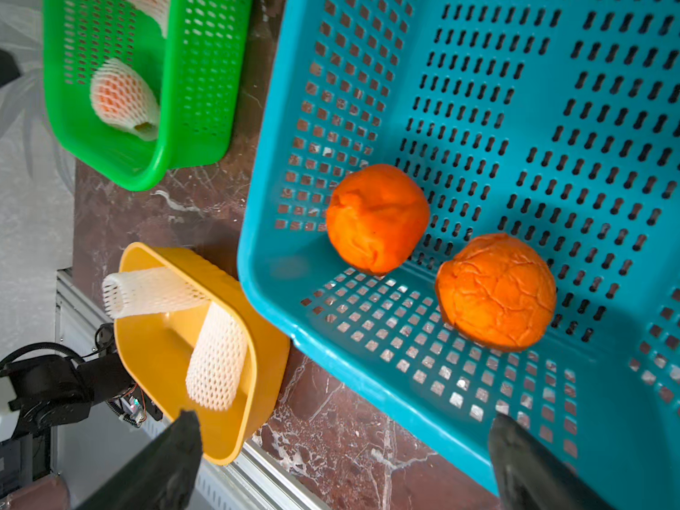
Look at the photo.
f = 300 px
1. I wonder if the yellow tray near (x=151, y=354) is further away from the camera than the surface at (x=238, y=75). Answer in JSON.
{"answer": true}
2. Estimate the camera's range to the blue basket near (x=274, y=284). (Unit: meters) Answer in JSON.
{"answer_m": 0.212}
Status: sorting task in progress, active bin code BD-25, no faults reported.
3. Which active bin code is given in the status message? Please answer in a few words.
BD-25
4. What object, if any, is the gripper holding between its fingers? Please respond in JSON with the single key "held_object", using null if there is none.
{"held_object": null}
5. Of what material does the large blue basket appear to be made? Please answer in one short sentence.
The large blue basket appears to be made of plastic.
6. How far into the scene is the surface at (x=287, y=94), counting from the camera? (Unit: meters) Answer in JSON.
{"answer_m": 0.181}
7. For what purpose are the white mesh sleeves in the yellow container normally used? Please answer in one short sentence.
They are normally used to cushion and protect fruit from bruising.
